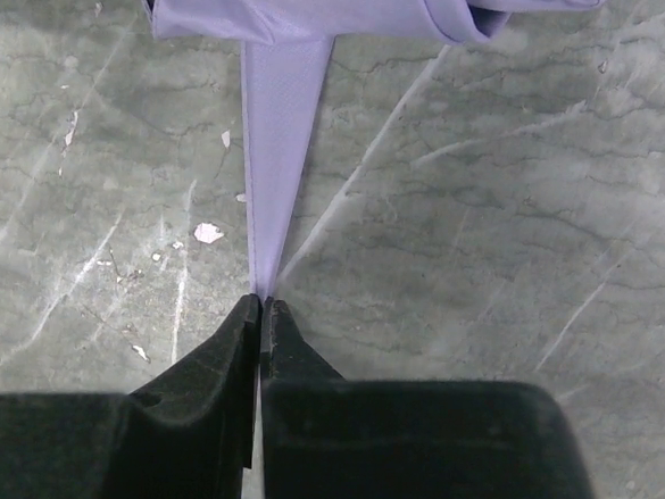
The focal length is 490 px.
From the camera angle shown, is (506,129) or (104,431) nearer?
(104,431)

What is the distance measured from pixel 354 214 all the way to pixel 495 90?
5.0 centimetres

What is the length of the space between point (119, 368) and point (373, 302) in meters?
0.087

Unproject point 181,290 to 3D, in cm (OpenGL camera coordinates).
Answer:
(-4.8, -1.3, -15.2)

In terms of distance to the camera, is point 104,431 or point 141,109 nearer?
point 104,431

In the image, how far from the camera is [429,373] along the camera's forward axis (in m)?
0.154

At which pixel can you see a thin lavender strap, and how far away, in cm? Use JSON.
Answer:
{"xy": [282, 152], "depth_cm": 14.2}

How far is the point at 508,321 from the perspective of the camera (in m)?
0.150

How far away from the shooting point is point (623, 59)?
0.442 ft

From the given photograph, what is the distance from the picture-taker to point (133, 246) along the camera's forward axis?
0.150 m

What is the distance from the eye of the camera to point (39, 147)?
145 mm

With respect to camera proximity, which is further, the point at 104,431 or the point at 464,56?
the point at 464,56

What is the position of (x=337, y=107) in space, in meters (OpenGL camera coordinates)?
(0.001, 0.040, -0.139)

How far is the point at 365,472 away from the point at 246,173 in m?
0.122

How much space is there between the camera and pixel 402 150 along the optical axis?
0.463ft

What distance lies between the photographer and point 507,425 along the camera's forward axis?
3.4cm

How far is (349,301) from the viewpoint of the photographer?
15.0 centimetres
